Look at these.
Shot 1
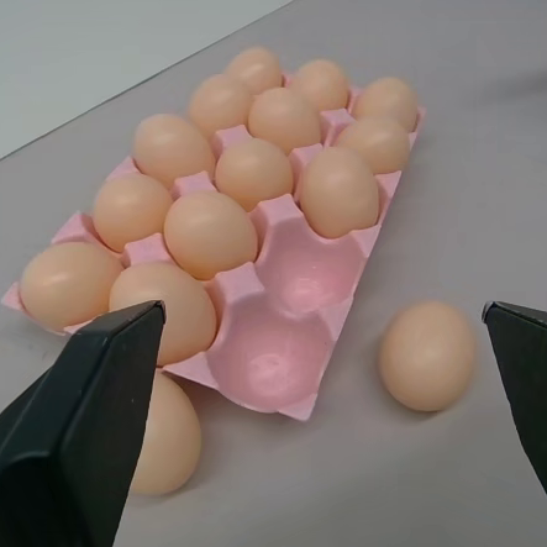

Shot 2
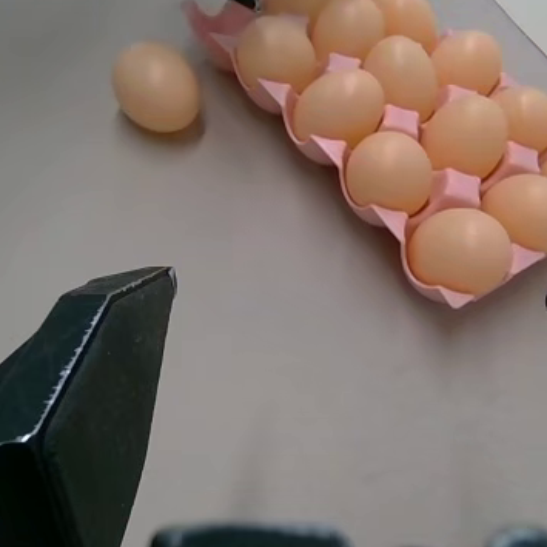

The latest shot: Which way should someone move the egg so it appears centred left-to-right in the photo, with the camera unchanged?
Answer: right
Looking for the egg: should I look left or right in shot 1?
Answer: right
